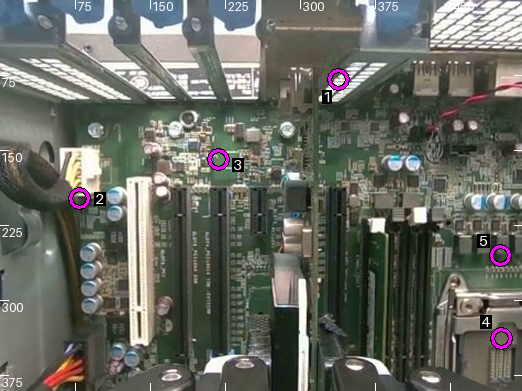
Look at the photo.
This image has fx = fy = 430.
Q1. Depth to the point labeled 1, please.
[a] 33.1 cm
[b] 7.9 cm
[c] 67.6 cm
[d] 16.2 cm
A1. [d] 16.2 cm

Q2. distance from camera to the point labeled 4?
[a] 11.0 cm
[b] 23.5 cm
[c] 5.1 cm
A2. [b] 23.5 cm

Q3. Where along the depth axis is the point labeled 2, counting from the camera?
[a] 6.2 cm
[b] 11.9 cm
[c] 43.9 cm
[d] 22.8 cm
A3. [d] 22.8 cm

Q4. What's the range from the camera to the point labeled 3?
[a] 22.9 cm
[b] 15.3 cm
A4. [a] 22.9 cm

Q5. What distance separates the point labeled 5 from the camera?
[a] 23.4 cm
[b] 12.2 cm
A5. [a] 23.4 cm

